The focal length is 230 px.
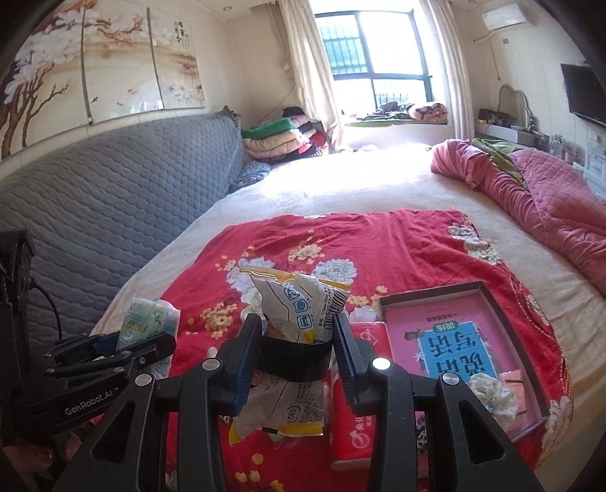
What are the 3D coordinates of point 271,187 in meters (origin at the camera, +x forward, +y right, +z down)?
(1.234, -0.148, -0.390)

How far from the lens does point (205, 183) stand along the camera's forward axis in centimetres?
121.6

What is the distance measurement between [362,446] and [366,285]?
0.340 meters

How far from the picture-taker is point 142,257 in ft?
2.471

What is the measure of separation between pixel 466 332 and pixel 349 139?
277.3 centimetres

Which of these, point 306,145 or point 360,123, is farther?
point 360,123

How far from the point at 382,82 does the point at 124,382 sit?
3932 mm

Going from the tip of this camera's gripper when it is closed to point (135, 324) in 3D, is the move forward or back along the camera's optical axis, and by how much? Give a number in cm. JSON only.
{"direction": "forward", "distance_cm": 1.9}

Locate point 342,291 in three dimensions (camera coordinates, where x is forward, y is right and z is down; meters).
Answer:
(0.127, 0.024, 0.018)

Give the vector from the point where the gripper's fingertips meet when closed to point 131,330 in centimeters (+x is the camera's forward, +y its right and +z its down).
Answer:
(1.7, -13.4, 2.0)

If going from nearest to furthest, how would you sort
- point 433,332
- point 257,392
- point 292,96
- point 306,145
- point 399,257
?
point 257,392 < point 433,332 < point 399,257 < point 306,145 < point 292,96

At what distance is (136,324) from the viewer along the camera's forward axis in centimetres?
14.9

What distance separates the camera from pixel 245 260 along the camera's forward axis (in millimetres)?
649

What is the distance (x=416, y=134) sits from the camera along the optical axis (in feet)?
7.757

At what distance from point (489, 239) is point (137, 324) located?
2.511ft

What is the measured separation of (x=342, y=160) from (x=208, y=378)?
1655 millimetres

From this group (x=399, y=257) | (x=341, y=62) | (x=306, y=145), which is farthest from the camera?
(x=341, y=62)

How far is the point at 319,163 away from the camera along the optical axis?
151.1 centimetres

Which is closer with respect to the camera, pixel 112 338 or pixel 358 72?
pixel 112 338

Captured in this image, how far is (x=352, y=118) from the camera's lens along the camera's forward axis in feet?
8.633

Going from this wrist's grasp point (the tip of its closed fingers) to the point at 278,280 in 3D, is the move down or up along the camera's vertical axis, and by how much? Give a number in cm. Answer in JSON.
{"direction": "up", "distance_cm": 2.6}

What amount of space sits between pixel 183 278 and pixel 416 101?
12.670ft

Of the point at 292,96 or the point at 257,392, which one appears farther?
the point at 292,96

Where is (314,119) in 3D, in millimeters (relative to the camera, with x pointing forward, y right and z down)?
(2325, 188, -1600)

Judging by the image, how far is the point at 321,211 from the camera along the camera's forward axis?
0.832 metres

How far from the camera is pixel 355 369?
0.076m

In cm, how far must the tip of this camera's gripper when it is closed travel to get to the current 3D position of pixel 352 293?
34.7
